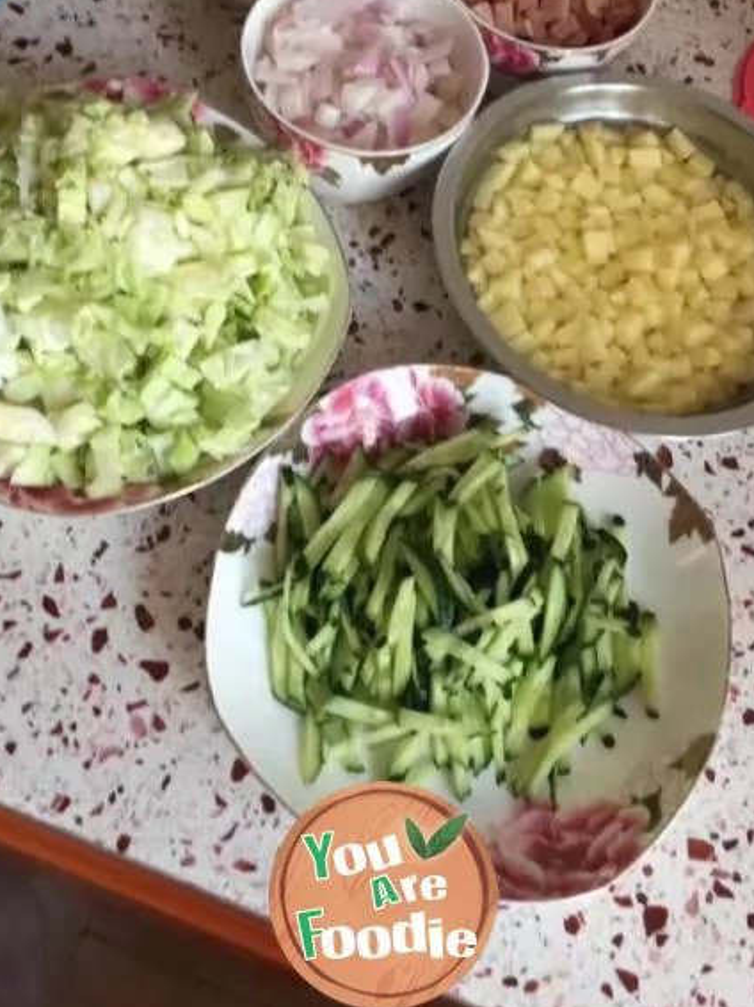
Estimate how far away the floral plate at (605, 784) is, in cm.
73.0
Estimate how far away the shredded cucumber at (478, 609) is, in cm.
71.9
